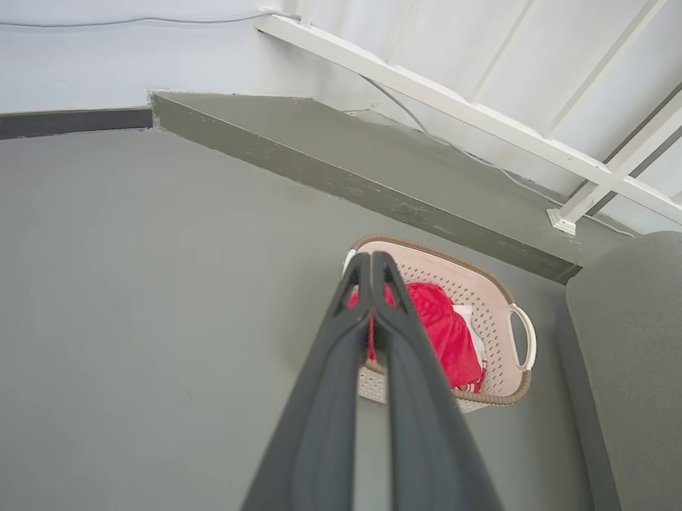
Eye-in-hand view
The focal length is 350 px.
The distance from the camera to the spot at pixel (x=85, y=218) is 22.4 inches.
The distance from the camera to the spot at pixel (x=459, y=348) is 20.6 inches.
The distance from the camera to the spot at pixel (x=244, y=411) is 18.5 inches.
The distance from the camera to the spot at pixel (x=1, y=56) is 20.6 inches.
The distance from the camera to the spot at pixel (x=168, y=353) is 19.1 inches.
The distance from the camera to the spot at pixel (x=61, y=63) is 22.7 inches.
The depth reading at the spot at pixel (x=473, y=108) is 28.5 inches.
